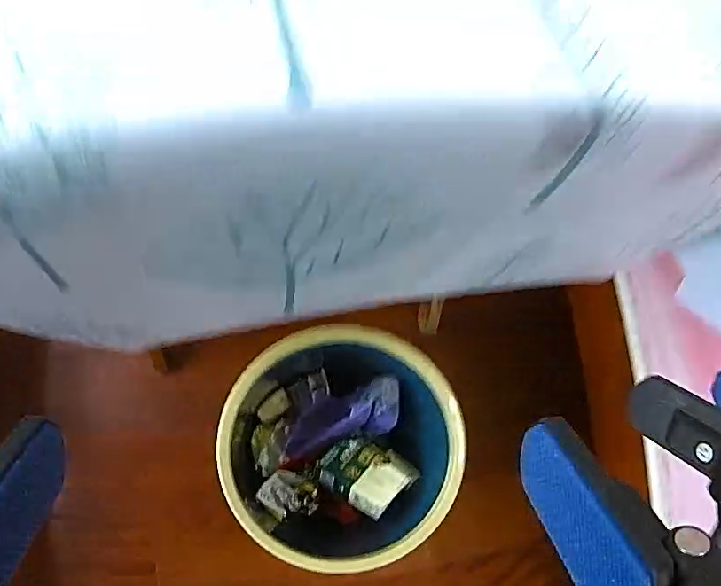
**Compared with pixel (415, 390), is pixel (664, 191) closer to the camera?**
Yes

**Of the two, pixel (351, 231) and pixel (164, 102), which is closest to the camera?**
Pixel (164, 102)

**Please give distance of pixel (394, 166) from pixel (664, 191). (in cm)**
About 13.9 centimeters

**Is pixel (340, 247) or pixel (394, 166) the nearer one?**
Pixel (394, 166)

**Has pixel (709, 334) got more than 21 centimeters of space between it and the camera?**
Yes

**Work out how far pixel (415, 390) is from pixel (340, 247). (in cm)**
About 38.0 centimeters

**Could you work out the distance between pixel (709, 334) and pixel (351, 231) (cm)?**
About 37.8 centimeters

